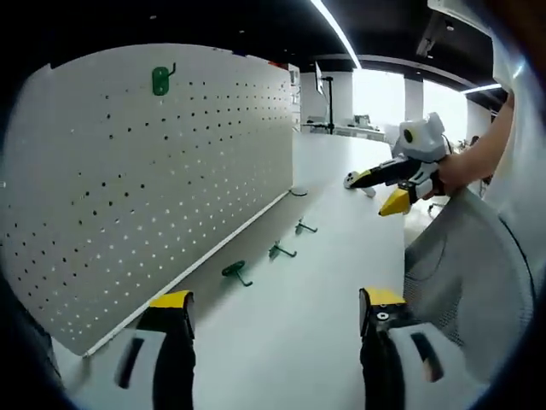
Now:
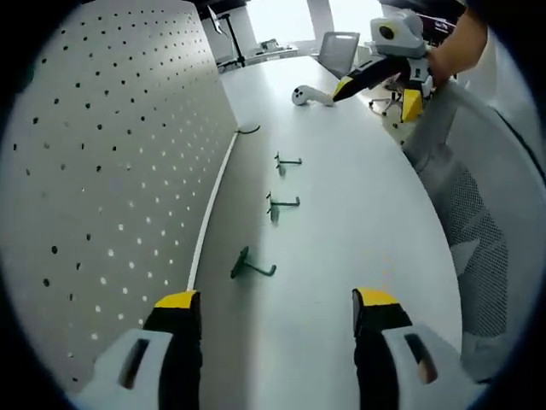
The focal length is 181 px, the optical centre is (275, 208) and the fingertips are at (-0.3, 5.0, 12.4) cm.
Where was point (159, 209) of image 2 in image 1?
[194, 216]
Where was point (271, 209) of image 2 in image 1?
[273, 250]
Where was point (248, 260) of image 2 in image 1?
[239, 271]
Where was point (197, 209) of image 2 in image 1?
[220, 232]
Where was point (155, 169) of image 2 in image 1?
[205, 192]
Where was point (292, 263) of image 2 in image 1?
[264, 287]
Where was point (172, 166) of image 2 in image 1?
[217, 197]
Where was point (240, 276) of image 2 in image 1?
[228, 276]
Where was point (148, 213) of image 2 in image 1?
[186, 214]
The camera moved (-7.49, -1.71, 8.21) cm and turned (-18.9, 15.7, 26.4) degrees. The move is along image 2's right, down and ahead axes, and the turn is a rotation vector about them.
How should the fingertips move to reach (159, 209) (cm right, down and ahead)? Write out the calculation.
Match in image 1: (194, 216)
Lens distortion: too large to triangulate
Depth by eye ≈ 16.9 cm
Right of the camera ≈ -12.8 cm
Down from the camera ≈ 0.1 cm
Offset = (right, down, depth) - fingertips = (-12.8, 0.1, 16.9) - (-0.3, 5.0, 12.4) = (-12.5, -4.9, 4.5) cm
Between the fingers? no
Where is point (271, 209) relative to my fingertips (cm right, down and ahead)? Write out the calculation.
Match in image 1: (273, 250)
Lens distortion: small
Corrected for the turn = (273, 250) rotated by (18.9, -15.7, -26.4) degrees = (230, 200)
Disparity in x = 230 - 271 = -41 px
Pixels from centre = 230 - 275 = -45 px
Depth = (focal length × move right - pixels from centre × move ahead) / disparity = (181 × (-7.49) - (-45) × 8.21) / (-41) = (-1355.69 - (-369.45)) / (-41) = -986.24 / (-41) = 24.1 cm
Right of the camera = (x - centre x) × depth / focal length = (271 - 275) × 24.1 / 181 = -0.5 cm
Down from the camera = (y - centre y) × depth / focal length = (209 - 208) × 24.1 / 181 = 0.1 cm
Offset = (right, down, depth) - fingertips = (-0.5, 0.1, 24.1) - (-0.3, 5.0, 12.4) = (-0.2, -4.9, 11.7) cm
Between the fingers? no
